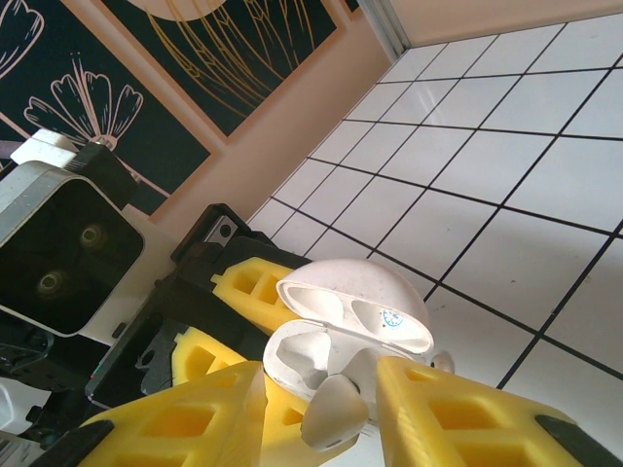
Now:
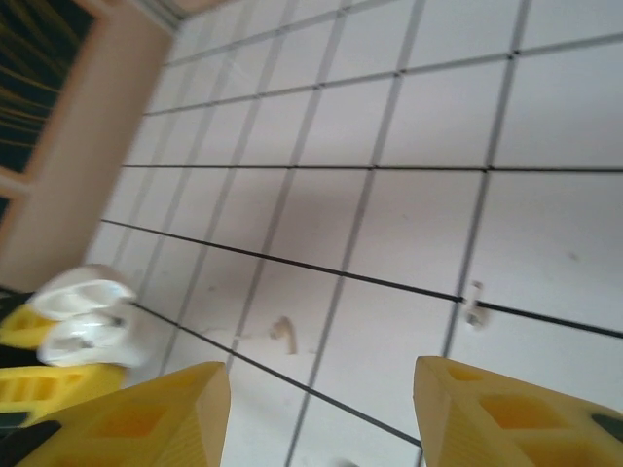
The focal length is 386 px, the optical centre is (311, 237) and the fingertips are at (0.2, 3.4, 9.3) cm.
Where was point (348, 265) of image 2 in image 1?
[547, 326]
